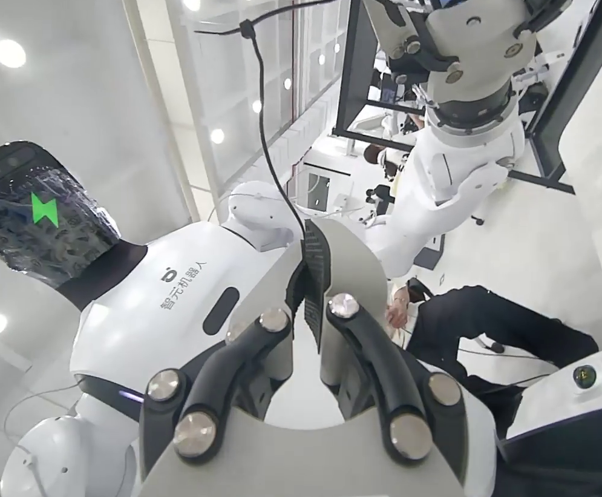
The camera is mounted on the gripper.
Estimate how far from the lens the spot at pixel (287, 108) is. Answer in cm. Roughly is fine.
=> Around 448 centimeters.
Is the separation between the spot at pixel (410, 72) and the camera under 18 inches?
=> yes
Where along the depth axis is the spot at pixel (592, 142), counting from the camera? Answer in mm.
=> It's roughly 323 millimeters from the lens.
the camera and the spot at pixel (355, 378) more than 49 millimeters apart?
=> yes
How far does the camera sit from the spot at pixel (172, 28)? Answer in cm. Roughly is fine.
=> The camera is 231 centimeters from the spot at pixel (172, 28).
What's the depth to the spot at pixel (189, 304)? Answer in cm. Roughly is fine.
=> It's 36 centimeters away.
